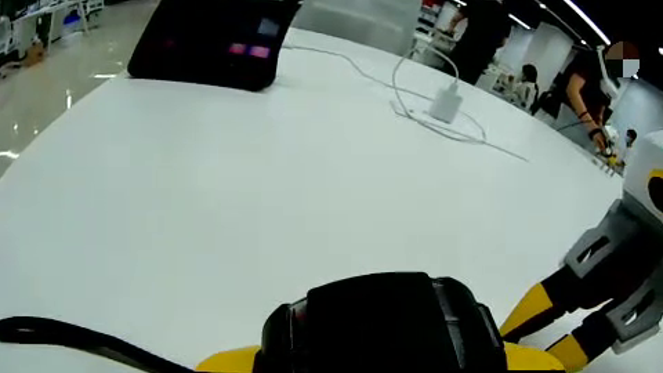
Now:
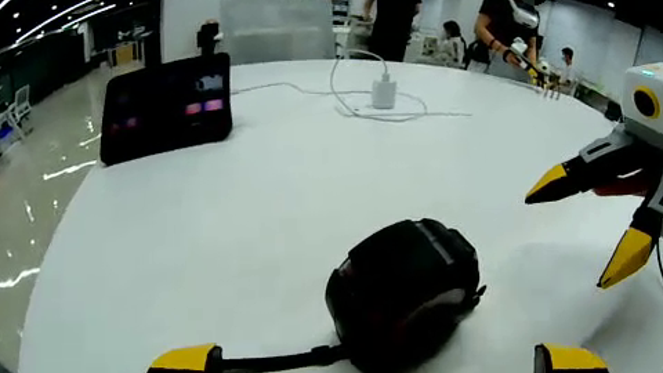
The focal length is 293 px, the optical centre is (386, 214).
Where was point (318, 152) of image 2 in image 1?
[351, 139]
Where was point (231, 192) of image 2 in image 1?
[235, 147]
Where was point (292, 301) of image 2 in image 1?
[240, 304]
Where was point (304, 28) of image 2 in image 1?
[388, 23]
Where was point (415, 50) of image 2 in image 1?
[487, 81]
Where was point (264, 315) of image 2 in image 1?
[200, 307]
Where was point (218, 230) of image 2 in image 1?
[200, 183]
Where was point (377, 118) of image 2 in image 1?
[430, 127]
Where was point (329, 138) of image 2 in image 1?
[370, 129]
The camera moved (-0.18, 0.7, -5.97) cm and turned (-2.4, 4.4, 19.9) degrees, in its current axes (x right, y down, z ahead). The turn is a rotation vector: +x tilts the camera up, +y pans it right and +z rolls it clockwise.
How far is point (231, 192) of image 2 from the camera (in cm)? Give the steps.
Match in image 1: (235, 147)
Lens distortion: too large to triangulate
Estimated depth ≈ 28.4 cm
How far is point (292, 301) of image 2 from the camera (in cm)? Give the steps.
Match in image 1: (240, 304)
Lens distortion: too large to triangulate
Estimated depth ≈ 19.7 cm
